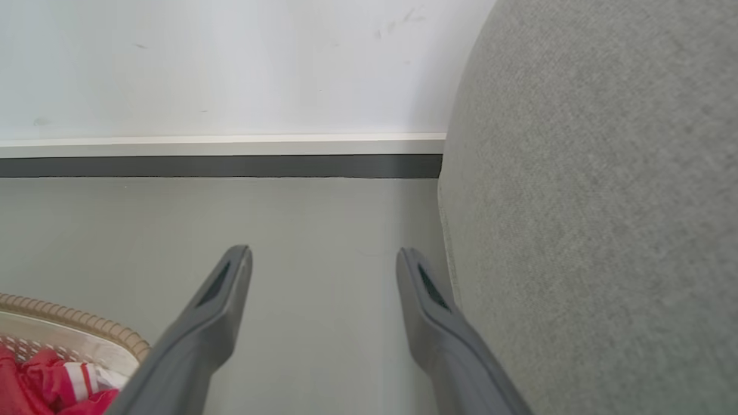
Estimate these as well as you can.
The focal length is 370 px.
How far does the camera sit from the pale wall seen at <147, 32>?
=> approx. 39cm
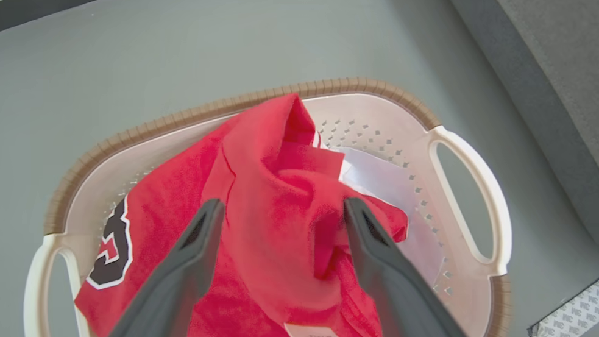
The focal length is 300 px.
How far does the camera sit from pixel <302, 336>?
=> approx. 14cm
